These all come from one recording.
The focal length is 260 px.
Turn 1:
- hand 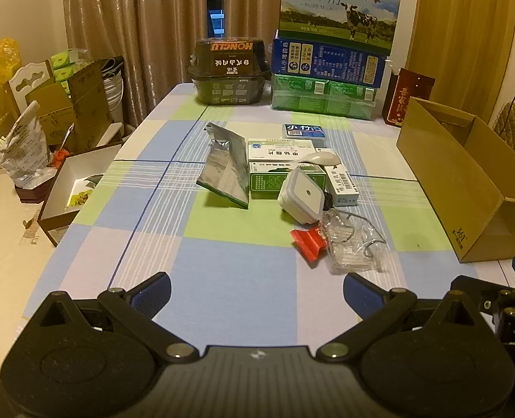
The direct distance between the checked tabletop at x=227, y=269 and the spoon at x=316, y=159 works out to 9.0 inches.
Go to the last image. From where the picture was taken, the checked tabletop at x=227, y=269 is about 11.9 inches away.
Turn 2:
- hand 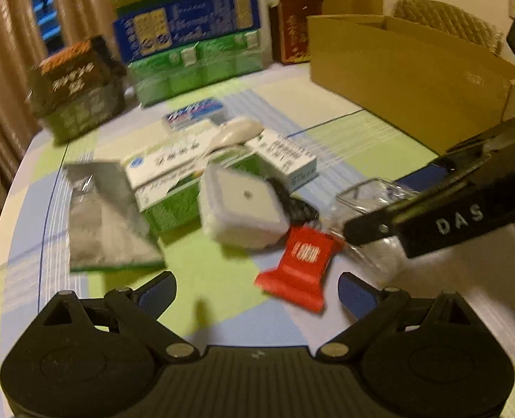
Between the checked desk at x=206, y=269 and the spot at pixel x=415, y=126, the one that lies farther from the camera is the spot at pixel x=415, y=126.
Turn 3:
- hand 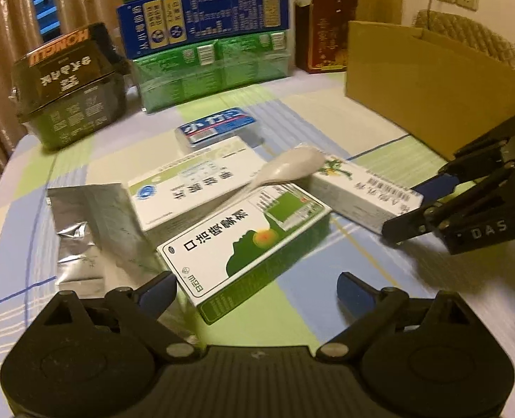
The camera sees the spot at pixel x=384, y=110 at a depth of 12.7 inches.
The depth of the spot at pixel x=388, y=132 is 12.0 inches.
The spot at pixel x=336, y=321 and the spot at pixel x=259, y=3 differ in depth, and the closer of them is the spot at pixel x=336, y=321.
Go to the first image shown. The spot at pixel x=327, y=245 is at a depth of 11.9 inches.
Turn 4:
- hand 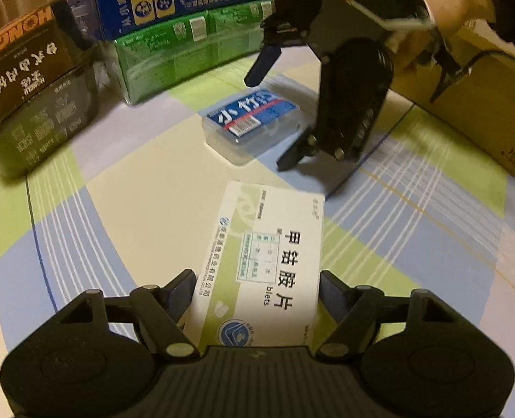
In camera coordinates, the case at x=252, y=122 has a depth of 8.6 inches.
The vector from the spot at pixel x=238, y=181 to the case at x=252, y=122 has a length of 2.1 inches.
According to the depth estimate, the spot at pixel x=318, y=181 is 8.7 inches from the camera.
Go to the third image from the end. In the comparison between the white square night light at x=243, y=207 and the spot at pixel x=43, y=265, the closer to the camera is the white square night light at x=243, y=207.
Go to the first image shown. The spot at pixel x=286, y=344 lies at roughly 9.3 inches from the camera.
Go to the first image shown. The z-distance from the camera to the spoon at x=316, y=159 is 16.4 inches.
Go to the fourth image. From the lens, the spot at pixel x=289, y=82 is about 12.7 inches away.
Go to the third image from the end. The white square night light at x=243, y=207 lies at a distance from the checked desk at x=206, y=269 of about 2.4 inches.
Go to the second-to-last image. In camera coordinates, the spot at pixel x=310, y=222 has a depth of 6.9 inches.
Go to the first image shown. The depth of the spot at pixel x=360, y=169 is 18.3 inches.
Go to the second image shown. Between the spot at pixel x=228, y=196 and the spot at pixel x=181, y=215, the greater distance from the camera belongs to the spot at pixel x=181, y=215.
